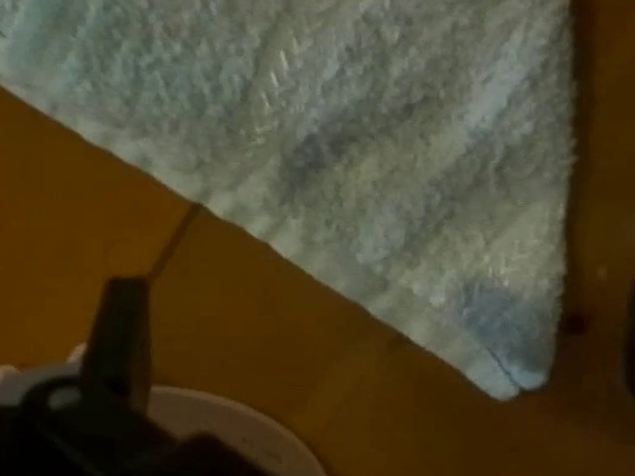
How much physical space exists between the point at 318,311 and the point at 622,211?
0.098 meters

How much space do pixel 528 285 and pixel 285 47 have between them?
10.9 cm

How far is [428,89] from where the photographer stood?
245mm

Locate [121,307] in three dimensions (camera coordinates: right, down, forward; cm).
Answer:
(-3.2, 1.1, 14.1)

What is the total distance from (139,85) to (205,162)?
0.031 metres

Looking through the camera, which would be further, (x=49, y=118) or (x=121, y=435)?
(x=49, y=118)

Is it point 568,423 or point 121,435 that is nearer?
point 121,435

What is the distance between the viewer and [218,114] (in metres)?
0.237

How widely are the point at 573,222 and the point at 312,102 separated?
9.1cm

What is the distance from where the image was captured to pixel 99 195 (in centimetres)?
26.6

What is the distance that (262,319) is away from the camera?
0.978 feet

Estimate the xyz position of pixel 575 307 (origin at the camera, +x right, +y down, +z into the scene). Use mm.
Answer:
(81, 22, 296)

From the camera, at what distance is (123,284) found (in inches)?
5.89

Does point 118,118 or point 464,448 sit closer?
point 118,118

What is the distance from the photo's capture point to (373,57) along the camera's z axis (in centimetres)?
23.8

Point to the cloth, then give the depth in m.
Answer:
[292,19], 0.231 m

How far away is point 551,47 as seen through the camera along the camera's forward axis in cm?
23.6

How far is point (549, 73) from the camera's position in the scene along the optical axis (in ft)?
0.792
